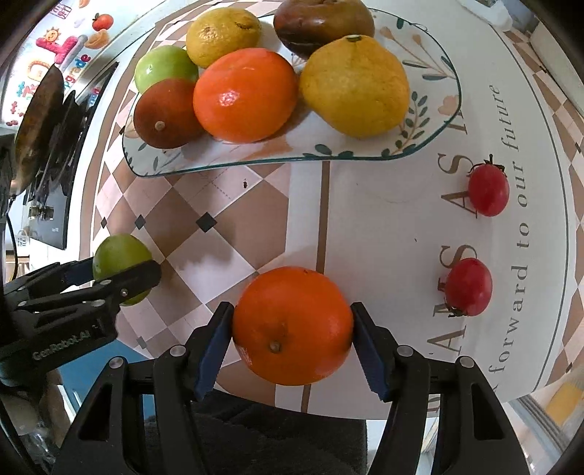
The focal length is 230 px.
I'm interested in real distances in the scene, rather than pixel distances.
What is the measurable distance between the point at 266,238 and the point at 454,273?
11.6cm

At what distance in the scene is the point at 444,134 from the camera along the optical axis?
111mm

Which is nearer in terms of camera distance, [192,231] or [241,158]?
[241,158]

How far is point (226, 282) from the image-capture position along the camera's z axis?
151mm

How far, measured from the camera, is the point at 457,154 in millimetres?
109

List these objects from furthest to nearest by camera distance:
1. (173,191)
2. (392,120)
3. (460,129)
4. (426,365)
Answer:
(173,191)
(460,129)
(392,120)
(426,365)

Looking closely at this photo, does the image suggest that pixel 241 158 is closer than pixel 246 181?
Yes

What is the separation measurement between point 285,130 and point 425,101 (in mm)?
94

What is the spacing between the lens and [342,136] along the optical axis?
11.5cm

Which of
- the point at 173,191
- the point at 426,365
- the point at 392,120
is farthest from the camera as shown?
the point at 173,191

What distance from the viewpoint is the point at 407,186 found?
119mm

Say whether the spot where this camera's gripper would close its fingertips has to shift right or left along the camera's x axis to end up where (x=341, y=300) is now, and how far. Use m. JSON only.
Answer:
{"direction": "right", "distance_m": 0.021}

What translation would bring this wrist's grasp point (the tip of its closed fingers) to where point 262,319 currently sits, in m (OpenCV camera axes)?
(-0.012, -0.008, -0.043)

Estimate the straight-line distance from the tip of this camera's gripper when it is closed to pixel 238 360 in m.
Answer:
0.064

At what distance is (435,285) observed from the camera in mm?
114

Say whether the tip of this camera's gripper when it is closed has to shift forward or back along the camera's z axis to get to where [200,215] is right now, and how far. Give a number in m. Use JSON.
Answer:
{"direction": "forward", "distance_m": 0.028}

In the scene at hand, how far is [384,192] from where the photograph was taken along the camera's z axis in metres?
0.123

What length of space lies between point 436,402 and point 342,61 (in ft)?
0.692

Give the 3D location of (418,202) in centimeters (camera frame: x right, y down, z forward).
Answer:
(7.7, -2.7, 11.8)

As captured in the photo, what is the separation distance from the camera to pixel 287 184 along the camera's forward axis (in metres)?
0.140

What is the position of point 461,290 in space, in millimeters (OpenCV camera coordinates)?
(91, 22, 93)

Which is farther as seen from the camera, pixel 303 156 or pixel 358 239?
pixel 358 239

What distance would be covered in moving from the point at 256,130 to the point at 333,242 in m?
0.078

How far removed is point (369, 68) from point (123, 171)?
0.828 feet

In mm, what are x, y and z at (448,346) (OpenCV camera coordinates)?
(103, 64, 109)

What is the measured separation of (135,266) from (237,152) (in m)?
0.098

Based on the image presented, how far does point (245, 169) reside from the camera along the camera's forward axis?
148 millimetres
